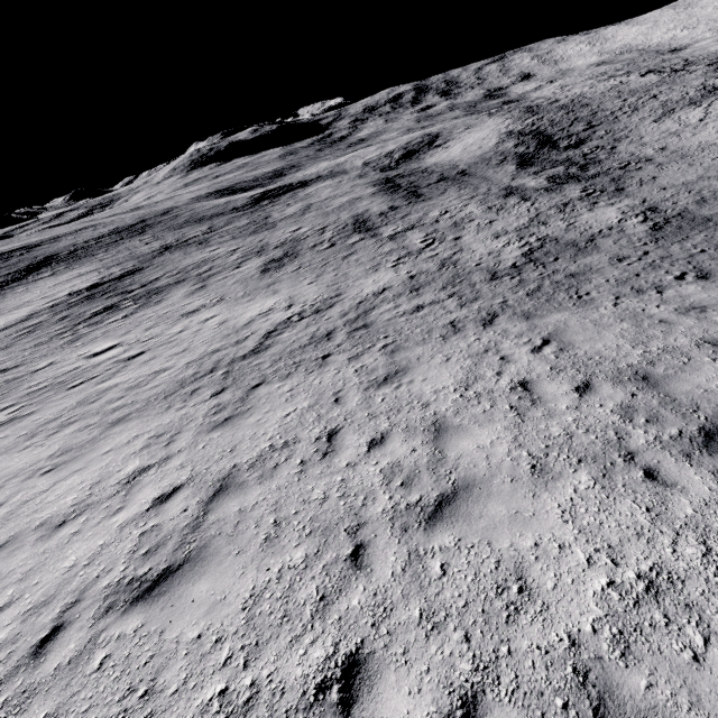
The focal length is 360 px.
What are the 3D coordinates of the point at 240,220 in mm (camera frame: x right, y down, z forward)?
(-13816, -16173, 41906)

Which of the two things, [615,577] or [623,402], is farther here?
[623,402]

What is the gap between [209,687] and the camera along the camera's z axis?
12.1ft

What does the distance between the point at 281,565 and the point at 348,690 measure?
175 centimetres

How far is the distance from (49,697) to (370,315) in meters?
11.6

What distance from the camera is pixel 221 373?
11.8 meters

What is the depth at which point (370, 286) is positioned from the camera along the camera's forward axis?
16578 mm

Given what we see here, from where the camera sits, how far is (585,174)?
2731 cm

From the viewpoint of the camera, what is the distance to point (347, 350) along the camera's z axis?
1117 cm

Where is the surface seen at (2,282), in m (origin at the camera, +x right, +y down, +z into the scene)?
(-40.34, -8.70, 40.66)

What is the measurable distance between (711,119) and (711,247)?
32.3m

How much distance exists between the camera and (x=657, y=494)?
4594 millimetres

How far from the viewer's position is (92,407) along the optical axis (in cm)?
1168

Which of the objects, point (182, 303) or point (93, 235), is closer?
point (182, 303)

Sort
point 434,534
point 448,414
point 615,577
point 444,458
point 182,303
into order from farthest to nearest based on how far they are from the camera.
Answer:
point 182,303 > point 448,414 > point 444,458 > point 434,534 > point 615,577

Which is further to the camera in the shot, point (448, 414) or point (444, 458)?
point (448, 414)

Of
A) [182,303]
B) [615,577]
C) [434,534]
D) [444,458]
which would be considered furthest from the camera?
[182,303]

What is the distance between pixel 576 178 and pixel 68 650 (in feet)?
112

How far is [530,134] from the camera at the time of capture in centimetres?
4353

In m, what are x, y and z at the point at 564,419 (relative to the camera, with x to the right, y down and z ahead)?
(3.59, 1.05, 6.27)

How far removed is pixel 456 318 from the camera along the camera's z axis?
38.2 ft

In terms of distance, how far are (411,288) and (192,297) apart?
14.4m

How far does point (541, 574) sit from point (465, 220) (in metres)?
22.9
